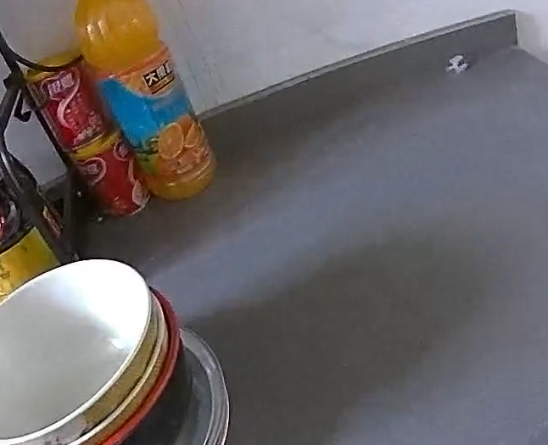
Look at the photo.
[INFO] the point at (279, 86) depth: 0.75 metres
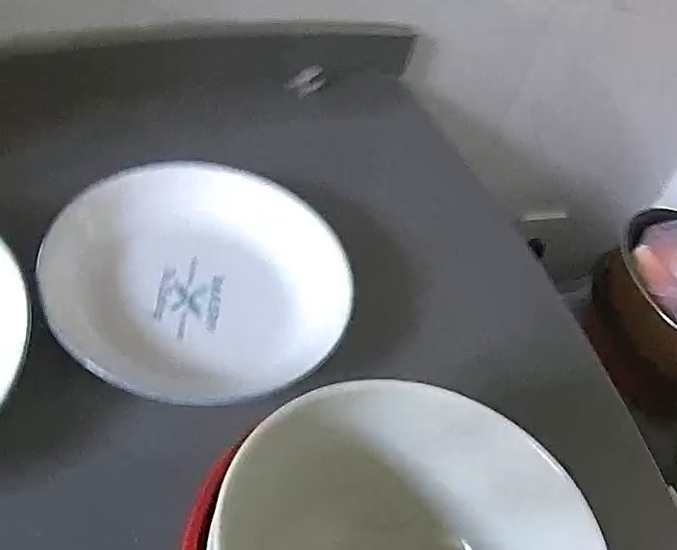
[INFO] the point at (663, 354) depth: 0.75 metres
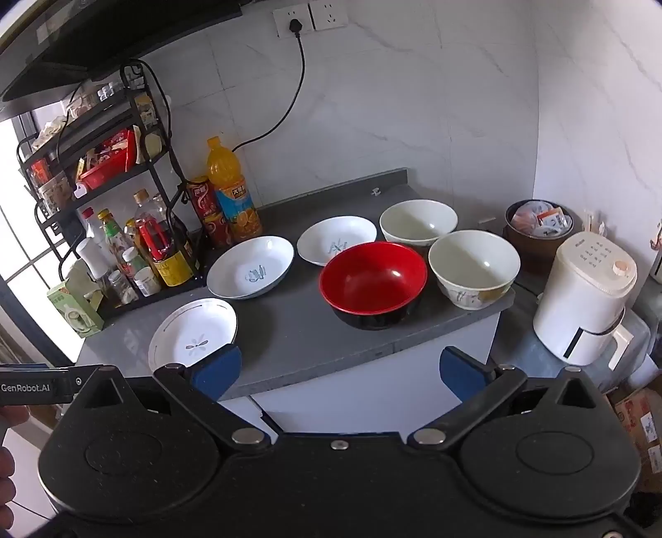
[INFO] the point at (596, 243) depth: 0.53 metres
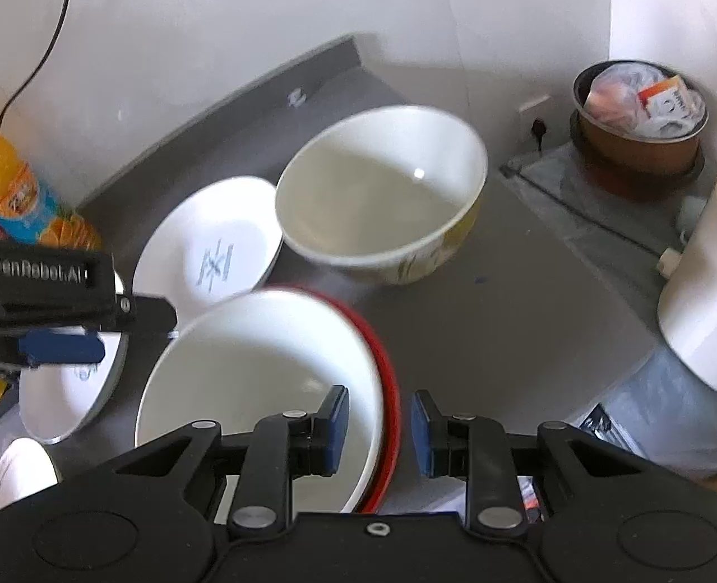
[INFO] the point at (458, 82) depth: 0.62 metres
